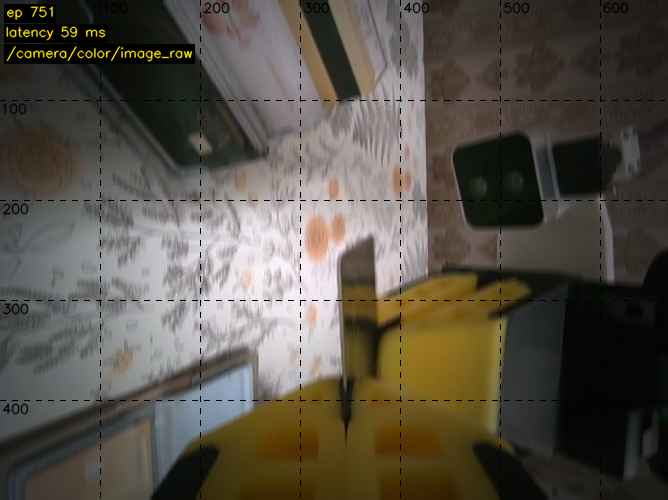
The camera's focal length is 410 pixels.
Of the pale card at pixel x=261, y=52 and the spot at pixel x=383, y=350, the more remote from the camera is the pale card at pixel x=261, y=52.
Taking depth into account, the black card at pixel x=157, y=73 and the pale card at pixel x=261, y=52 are 46 millimeters apart.
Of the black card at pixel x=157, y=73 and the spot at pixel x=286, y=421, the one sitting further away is the black card at pixel x=157, y=73.
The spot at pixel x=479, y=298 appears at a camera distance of 143 millimeters.
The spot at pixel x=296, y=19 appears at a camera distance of 179 millimeters.
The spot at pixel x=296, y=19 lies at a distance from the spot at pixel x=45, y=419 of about 203 millimeters.
